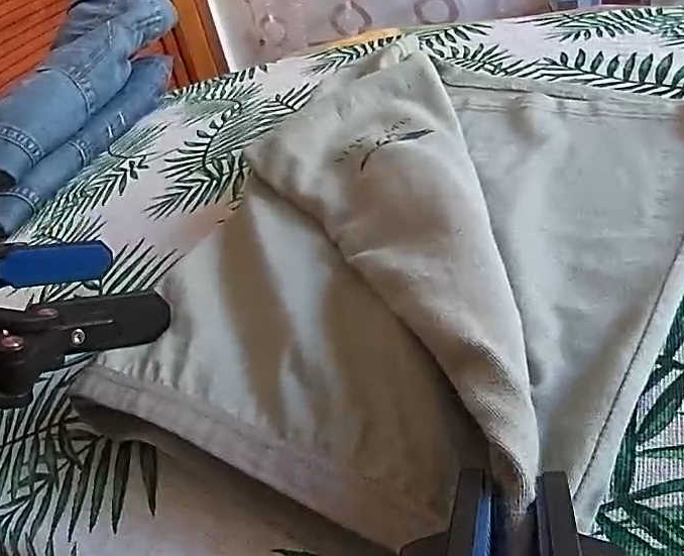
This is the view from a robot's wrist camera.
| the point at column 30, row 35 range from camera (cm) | 109.1 |
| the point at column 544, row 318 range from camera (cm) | 15.8 |
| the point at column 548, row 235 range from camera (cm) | 18.4 |
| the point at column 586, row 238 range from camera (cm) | 18.0 |
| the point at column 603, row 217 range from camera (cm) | 18.7 |
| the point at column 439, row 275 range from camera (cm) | 15.7 |
